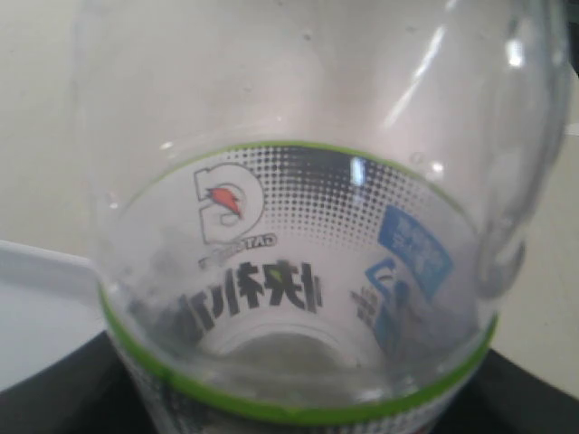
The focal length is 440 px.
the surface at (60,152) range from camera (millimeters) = 299
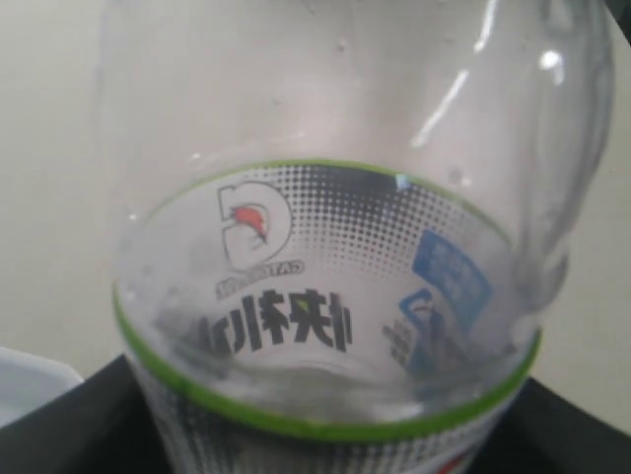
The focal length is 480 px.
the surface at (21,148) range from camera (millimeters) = 311
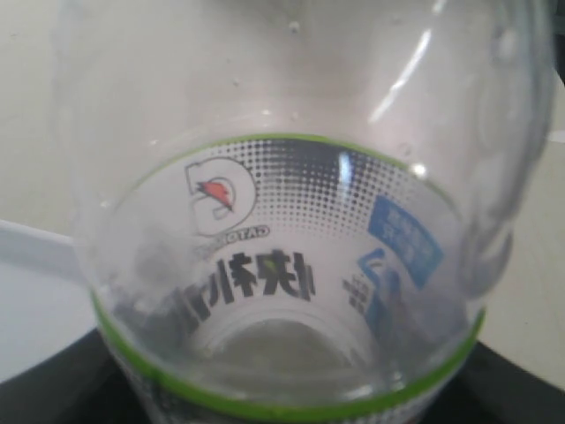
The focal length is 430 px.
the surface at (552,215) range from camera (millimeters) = 272
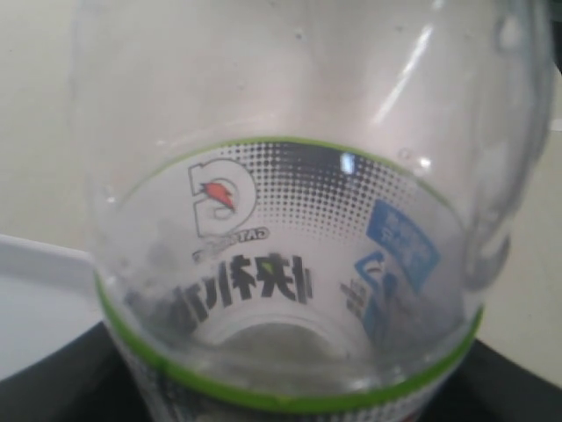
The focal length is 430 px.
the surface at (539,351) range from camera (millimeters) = 197
